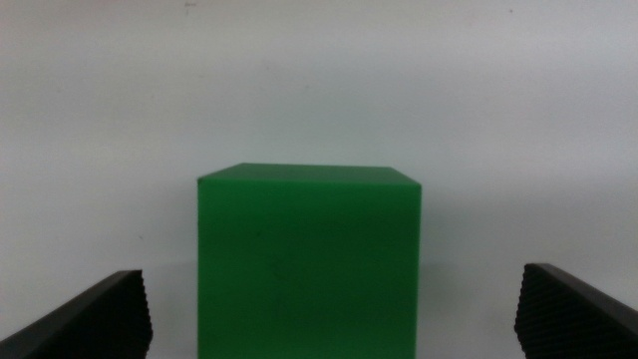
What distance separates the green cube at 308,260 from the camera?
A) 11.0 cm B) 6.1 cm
A
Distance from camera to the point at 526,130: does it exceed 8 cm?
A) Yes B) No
A
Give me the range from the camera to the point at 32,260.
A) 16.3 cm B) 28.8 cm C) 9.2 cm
A
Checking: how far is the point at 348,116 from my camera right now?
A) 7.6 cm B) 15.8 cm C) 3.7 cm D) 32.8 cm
B
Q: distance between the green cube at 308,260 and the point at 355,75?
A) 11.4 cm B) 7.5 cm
B
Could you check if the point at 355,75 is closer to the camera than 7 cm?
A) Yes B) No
B
